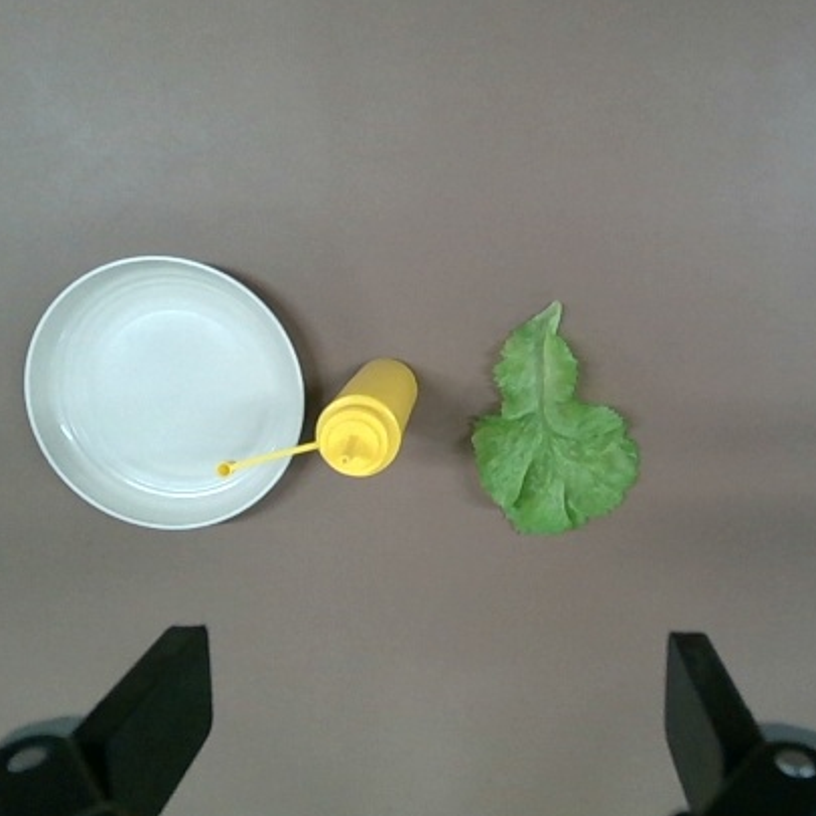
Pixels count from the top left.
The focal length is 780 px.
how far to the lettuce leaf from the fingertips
Roughly 40.8 centimetres
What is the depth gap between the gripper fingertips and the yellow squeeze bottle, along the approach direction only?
Roughly 26.8 centimetres
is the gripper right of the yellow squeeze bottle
Yes
